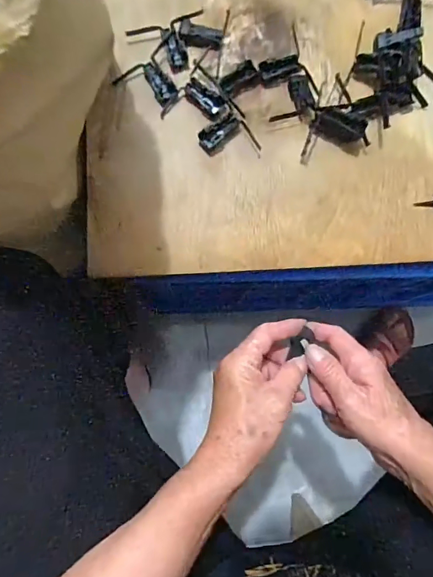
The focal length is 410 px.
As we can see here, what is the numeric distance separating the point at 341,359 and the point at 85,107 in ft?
1.065

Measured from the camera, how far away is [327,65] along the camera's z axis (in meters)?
0.450

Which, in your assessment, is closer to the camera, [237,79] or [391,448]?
[391,448]

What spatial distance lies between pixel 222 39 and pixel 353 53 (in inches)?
5.68

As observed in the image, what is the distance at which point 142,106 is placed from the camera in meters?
0.433

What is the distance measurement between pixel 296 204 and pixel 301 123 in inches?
3.48

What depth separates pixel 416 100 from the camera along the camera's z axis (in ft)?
1.446

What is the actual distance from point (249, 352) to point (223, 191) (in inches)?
7.09

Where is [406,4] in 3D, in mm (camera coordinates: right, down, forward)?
(210, -315, 454)

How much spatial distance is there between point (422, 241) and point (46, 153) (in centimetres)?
37.6

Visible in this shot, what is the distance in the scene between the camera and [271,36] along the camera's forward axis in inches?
17.85

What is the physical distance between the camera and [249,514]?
2.141 feet

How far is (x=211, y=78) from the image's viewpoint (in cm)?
43.0

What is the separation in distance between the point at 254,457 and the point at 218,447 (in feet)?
0.086

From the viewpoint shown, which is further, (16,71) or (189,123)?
(189,123)

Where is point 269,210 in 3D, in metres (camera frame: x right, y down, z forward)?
(0.054, -0.080, 0.425)

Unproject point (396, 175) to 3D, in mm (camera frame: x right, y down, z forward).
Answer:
(191, -119, 435)

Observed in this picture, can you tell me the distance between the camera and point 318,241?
422 millimetres

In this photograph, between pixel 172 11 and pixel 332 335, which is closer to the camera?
pixel 332 335

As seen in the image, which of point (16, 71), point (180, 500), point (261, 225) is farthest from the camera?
point (261, 225)

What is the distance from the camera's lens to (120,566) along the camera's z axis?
0.273m

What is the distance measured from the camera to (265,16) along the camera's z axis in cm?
45.5

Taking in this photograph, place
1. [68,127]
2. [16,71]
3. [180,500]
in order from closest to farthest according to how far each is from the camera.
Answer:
[180,500] < [16,71] < [68,127]
